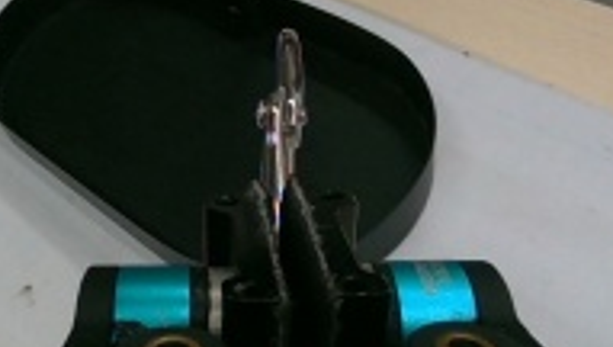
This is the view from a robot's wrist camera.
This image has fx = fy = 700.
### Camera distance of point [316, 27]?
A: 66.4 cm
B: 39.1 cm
B: 39.1 cm

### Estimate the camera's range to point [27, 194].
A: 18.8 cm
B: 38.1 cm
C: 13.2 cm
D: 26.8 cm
B: 38.1 cm

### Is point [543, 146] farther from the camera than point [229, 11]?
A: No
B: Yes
A: No

